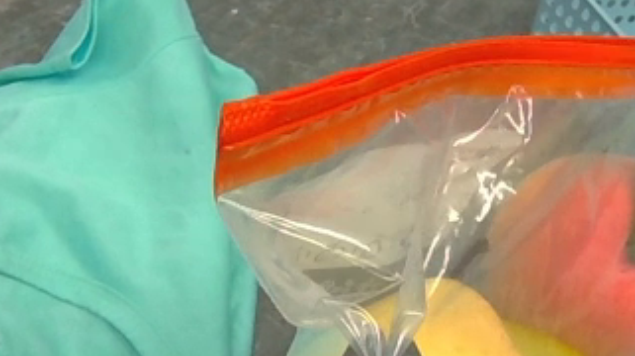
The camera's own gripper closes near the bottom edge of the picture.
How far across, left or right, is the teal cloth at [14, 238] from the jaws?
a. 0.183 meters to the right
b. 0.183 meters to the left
b
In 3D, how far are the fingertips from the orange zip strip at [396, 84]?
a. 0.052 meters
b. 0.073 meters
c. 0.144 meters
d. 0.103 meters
a
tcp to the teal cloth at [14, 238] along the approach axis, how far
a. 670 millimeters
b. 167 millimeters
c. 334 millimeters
b
